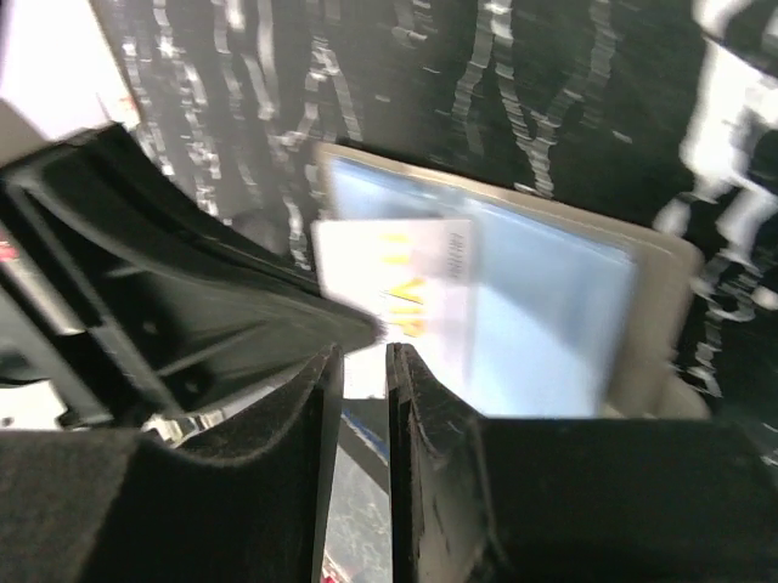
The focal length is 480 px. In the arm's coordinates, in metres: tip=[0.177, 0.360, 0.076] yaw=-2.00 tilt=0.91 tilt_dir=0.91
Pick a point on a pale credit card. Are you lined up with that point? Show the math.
Pale credit card: at (404, 272)
Where the gripper would land if lowered straight down: (471, 288)
Gap right in the picture ≈ -0.018 m
Gap up in the picture ≈ 0.005 m
Picture right, in the arm's axes = (cos(yaw), sin(yaw)) = (cos(-2.00), sin(-2.00)) = (-0.416, -0.909)
Picture up, in the arm's axes = (-sin(yaw), cos(yaw)) = (0.909, -0.416)
Move = gap right × picture right + gap up × picture up = -0.018 × (-0.416, -0.909) + 0.005 × (0.909, -0.416) = (0.012, 0.014) m
Target = tip + move = (0.177, 0.360) + (0.012, 0.014) = (0.189, 0.374) m
Length of the move = √(0.012² + 0.014²) = 0.018 m
Lined up (within 0.02 m)? 0.018 < 0.02, so yes
